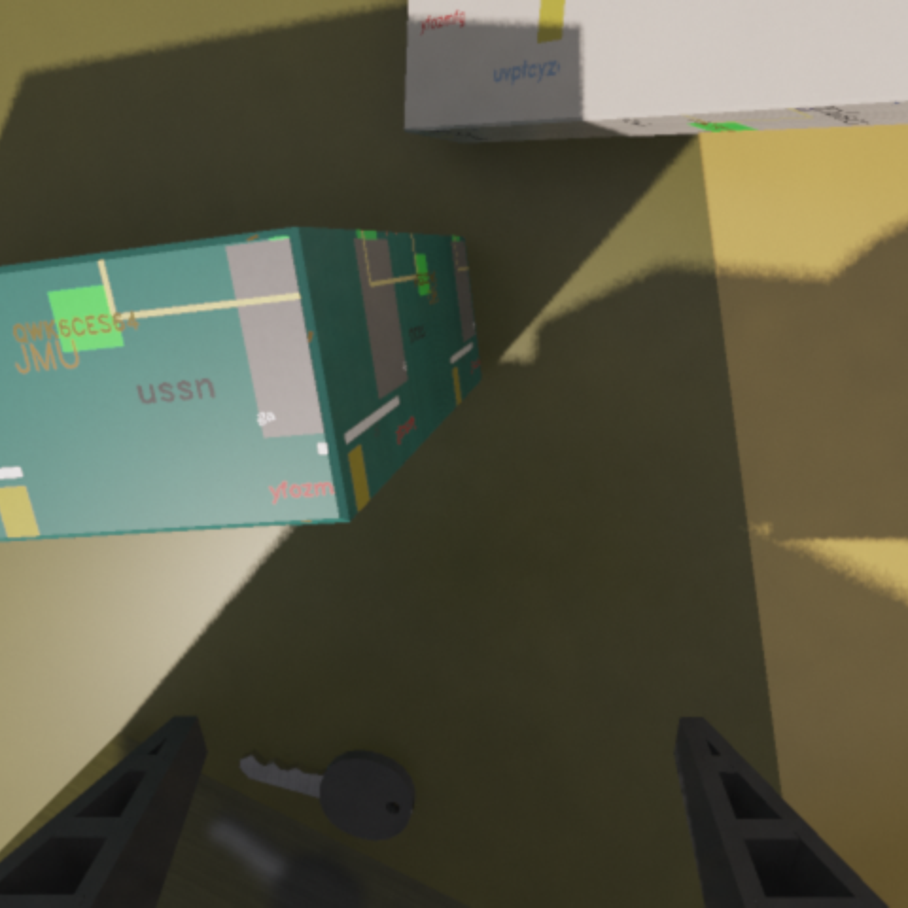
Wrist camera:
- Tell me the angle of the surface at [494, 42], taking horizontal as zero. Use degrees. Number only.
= 36
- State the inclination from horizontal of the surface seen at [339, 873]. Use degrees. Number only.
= 90
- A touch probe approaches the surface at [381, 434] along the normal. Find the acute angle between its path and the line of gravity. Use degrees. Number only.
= 90
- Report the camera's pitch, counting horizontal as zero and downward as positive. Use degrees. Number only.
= 70
